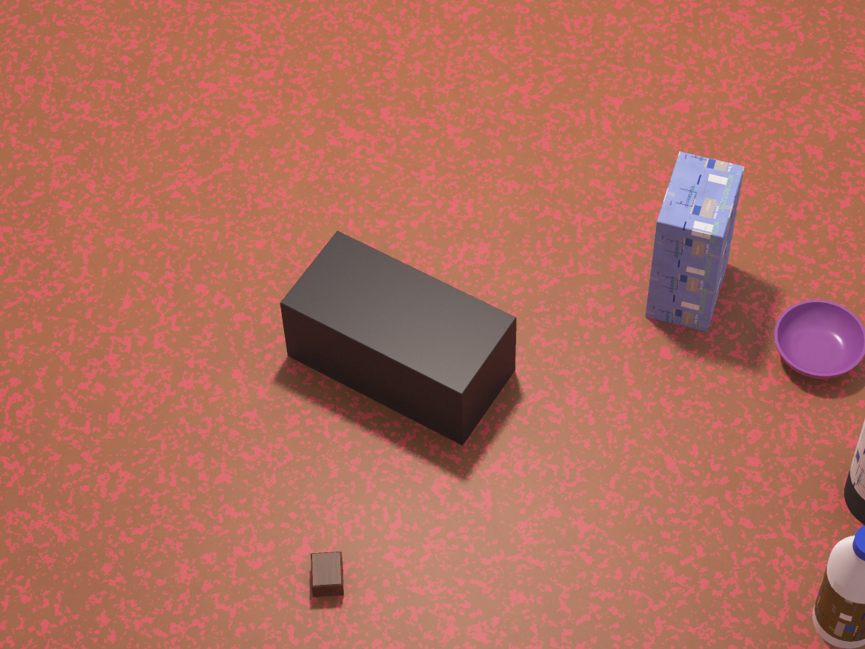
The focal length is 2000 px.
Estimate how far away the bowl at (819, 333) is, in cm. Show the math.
Physical span ~ 8.3 cm
Opposite edges: (819, 300), (819, 378)
Apparent span = 378 - 300 = 78 px
Distance = focal length * physical span / apparent span = 2000 * 8.3 / 78 = 212.8 cm
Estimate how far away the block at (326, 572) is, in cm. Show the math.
Physical span ~ 4.1 cm
Opposite edges: (326, 552), (327, 596)
Apparent span = sqrt((327 - 326)**2 + (596 - 552)**2) = 44 px
Distance = focal length * physical span / apparent span = 2000 * 4.1 / 44 = 186.4 cm
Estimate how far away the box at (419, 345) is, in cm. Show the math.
Physical span ~ 23.1 cm
Opposite edges: (296, 282), (502, 388)
Apparent span = sqrt((502 - 296)**2 + (388 - 282)**2) = 232 px
Distance = focal length * physical span / apparent span = 2000 * 23.1 / 232 = 199.1 cm
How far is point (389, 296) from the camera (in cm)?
196.8
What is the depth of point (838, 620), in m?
1.81
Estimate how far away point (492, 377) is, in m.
1.97
